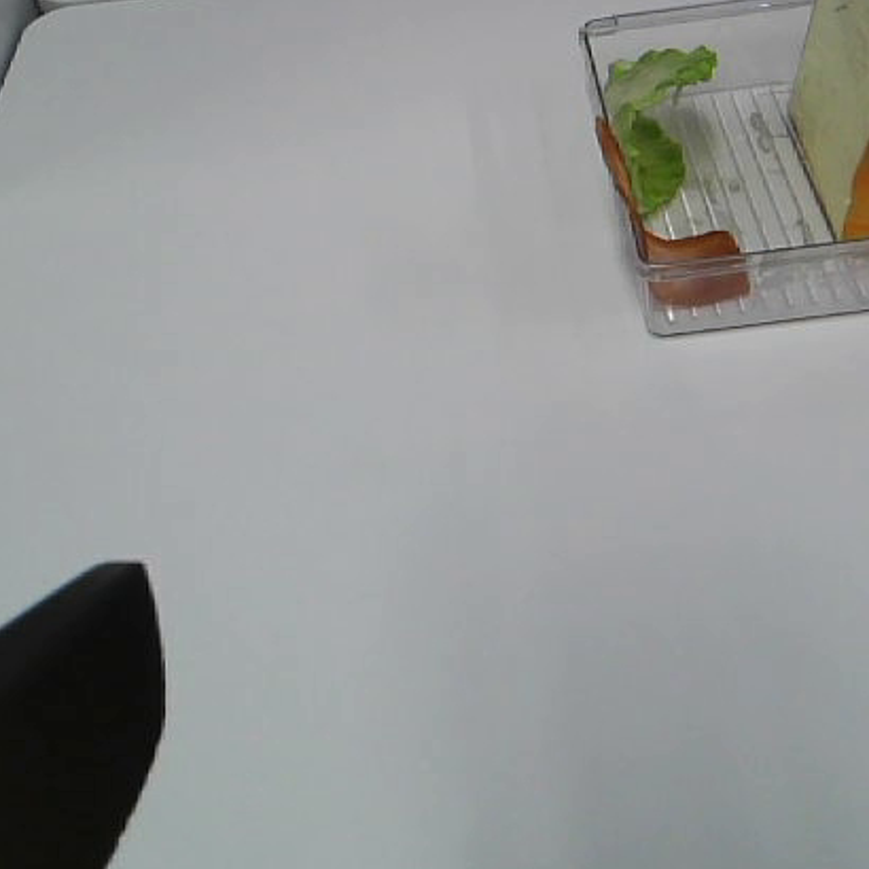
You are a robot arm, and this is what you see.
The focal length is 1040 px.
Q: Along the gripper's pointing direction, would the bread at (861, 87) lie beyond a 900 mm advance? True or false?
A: false
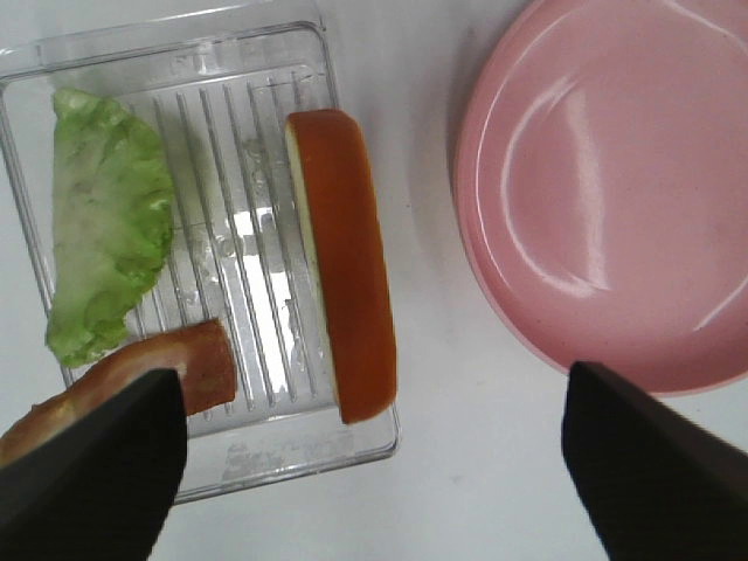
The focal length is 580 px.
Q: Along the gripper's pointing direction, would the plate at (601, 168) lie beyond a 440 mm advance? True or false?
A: false
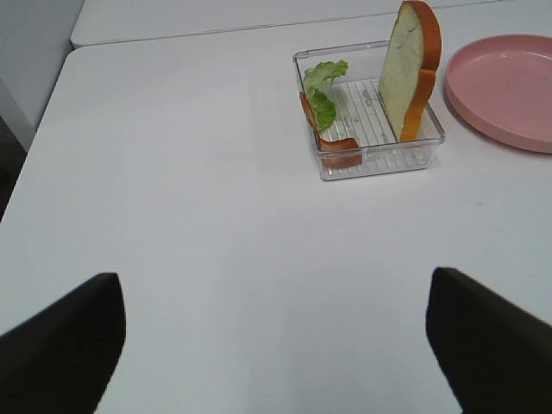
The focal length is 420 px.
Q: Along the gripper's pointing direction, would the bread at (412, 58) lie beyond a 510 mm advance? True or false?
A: false
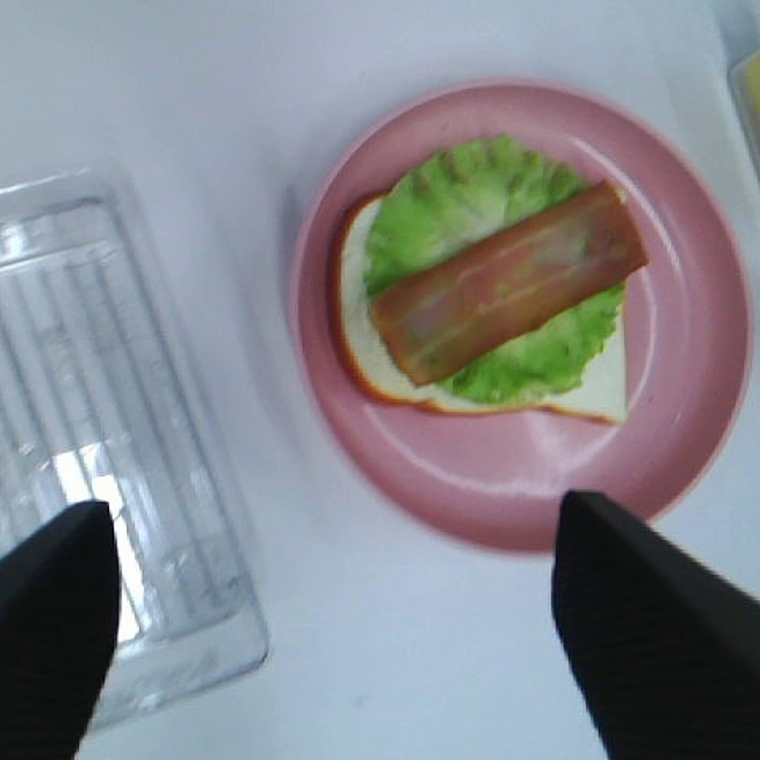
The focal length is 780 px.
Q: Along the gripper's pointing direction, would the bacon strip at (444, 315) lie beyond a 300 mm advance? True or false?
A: false
